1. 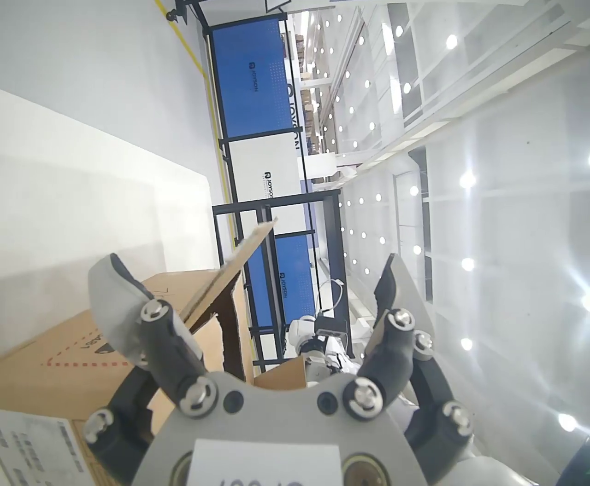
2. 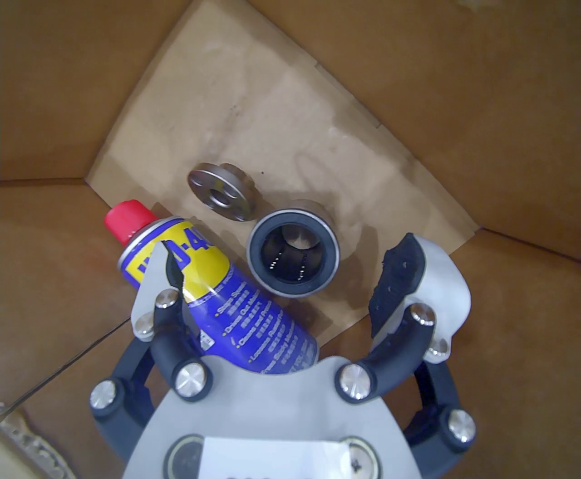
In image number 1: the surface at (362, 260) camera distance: 6.38 m
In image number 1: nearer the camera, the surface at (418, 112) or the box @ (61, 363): the box @ (61, 363)
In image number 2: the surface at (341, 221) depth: 0.18 m
